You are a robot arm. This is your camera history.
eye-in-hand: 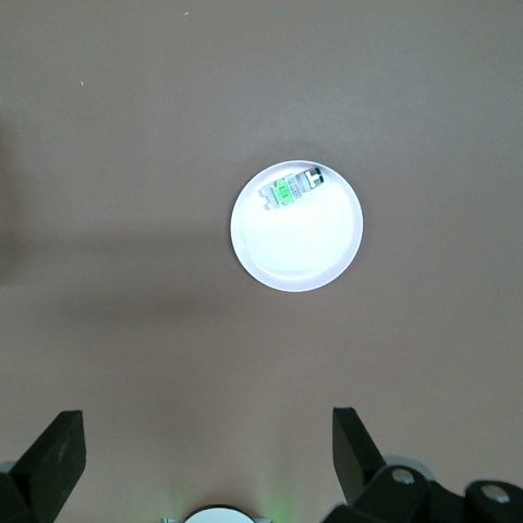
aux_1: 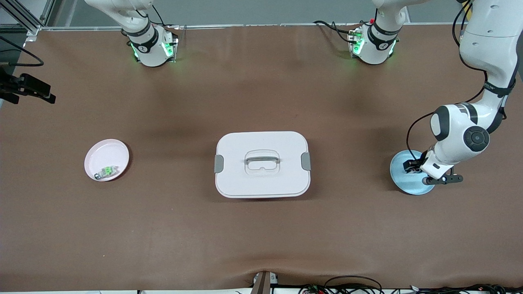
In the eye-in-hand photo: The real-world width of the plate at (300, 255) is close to 18.6 centimeters.
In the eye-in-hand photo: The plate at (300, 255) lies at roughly 61.0 centimeters from the camera.
